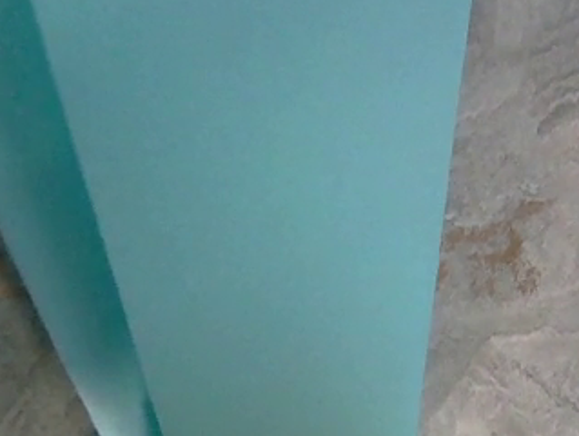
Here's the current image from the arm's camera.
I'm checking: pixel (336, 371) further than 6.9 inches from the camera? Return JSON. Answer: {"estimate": false}
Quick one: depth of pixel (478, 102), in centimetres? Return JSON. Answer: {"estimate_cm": 9.4}
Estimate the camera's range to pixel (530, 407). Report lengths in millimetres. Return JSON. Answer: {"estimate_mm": 106}
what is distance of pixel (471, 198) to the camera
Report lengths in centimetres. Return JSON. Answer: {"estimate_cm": 9.4}
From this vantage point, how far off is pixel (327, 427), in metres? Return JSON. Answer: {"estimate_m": 0.081}
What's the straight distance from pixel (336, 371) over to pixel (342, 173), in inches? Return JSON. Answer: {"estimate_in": 0.9}
